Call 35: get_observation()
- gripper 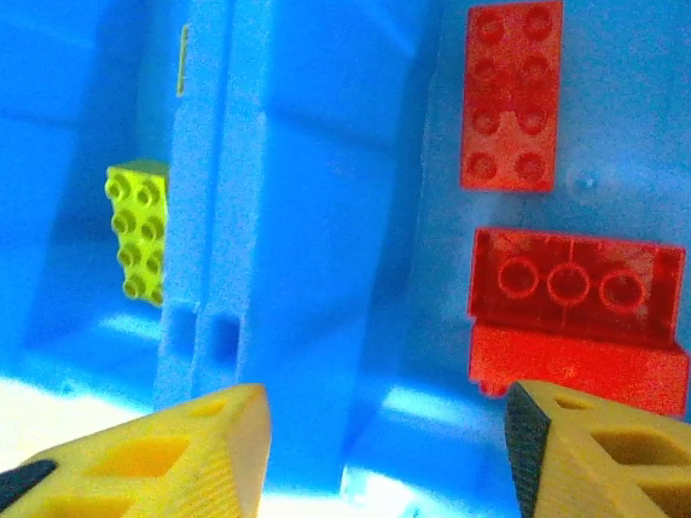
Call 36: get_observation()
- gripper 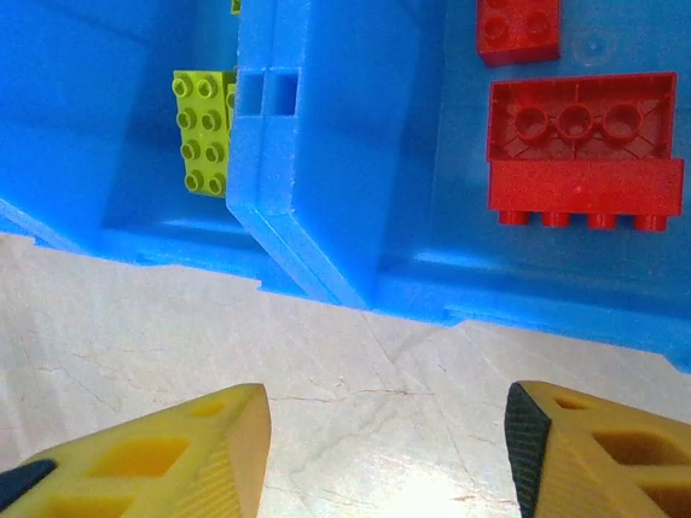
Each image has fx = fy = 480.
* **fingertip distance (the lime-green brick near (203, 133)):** 188 mm.
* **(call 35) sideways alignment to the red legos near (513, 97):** 44 mm to the right.
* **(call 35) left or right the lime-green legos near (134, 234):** Left.
